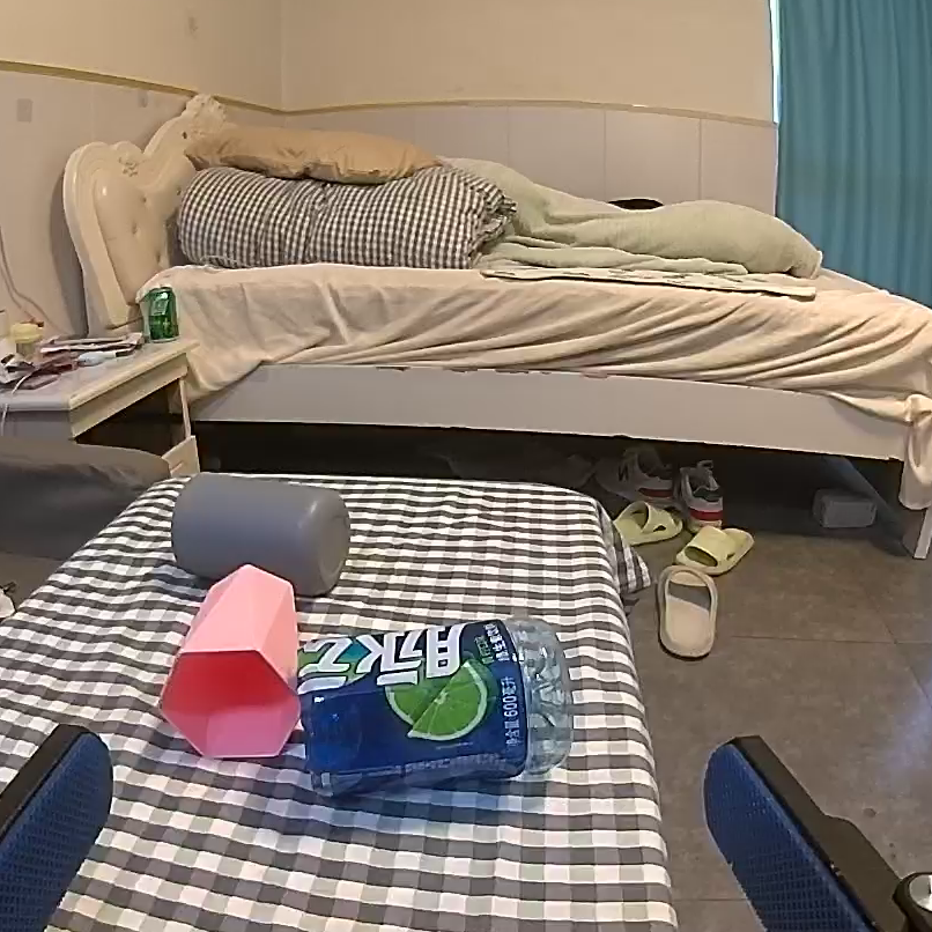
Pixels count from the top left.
Does the blue bottle come in wider than 5.8 inches? (Y/N)
=> N
Which way along the image's horizontal axis does the blue bottle need to go to meet the pink cup? Reply with left or right.
=> Left
